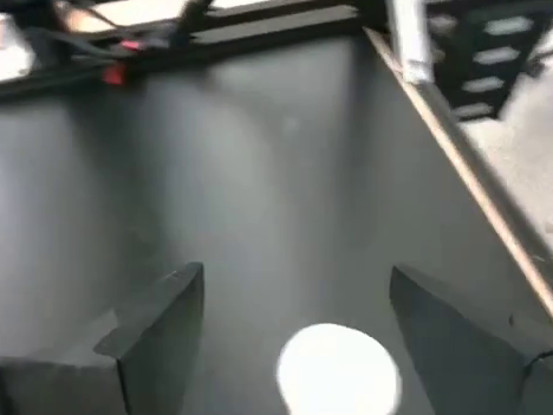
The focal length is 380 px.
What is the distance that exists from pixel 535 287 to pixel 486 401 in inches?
8.89

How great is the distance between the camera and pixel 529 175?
4.370ft

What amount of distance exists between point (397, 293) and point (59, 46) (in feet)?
1.442

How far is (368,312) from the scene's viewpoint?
24.8cm

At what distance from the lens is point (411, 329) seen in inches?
3.71

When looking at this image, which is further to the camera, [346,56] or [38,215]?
[346,56]

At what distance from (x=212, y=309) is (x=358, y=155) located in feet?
0.570

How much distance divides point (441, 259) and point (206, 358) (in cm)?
17.1

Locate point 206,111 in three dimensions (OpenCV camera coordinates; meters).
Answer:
(-0.068, -0.092, 0.368)

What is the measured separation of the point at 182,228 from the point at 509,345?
0.255m

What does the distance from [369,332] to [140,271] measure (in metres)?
0.164

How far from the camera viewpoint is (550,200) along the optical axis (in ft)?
4.172

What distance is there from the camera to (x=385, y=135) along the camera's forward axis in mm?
338

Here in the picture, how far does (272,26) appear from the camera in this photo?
0.423 m

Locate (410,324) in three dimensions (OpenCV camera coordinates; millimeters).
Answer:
(33, 29, 95)

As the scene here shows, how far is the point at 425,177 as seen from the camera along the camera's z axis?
12.15 inches

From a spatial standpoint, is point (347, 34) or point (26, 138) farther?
point (347, 34)

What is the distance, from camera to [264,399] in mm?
222

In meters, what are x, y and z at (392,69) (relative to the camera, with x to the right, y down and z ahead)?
(0.116, -0.138, 0.387)

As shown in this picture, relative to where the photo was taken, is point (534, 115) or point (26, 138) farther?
point (534, 115)

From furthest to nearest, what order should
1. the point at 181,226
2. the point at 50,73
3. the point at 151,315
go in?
1. the point at 50,73
2. the point at 181,226
3. the point at 151,315

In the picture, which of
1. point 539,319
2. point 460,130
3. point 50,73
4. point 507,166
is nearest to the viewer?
point 539,319

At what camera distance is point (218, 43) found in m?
0.414
